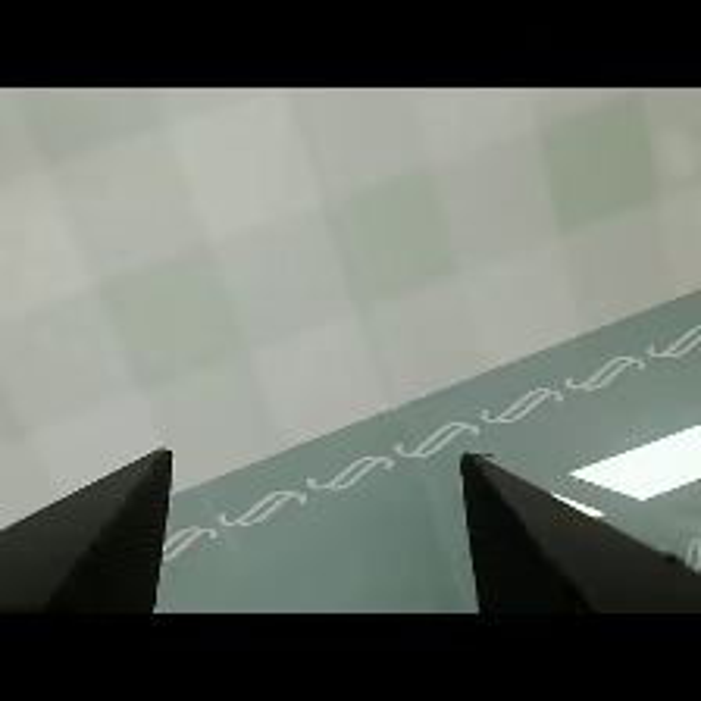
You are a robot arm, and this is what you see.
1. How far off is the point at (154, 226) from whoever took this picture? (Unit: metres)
The camera is 0.235 m from the point at (154, 226).
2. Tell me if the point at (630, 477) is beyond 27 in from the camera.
No
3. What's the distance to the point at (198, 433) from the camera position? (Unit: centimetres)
About 25.6 cm.
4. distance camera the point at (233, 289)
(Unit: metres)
It's 0.245 m away.
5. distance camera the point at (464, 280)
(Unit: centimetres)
Roughly 25.9 cm from the viewpoint.
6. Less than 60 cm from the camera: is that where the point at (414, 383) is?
Yes
